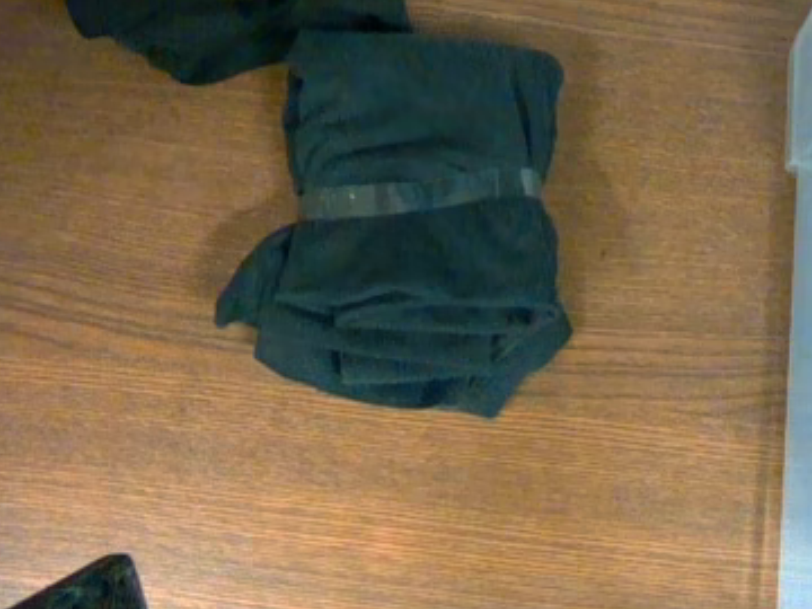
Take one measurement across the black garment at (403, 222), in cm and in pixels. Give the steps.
Real span ≈ 15.3 cm
Edges: (383, 405), (425, 37)
Apparent span = √((425 − 383)² + (405 − 37)²) = 370 px
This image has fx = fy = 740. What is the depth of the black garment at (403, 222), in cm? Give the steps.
Distance from the camera = focal length × real span / apparent span = 740 × 15.3 / 370 = 30.6 cm
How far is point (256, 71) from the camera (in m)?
0.34
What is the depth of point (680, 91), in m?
0.34
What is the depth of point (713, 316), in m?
0.33
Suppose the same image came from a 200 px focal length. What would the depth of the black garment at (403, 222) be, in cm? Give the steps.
Distance from the camera = focal length × real span / apparent span = 200 × 15.3 / 370 = 8.3 cm
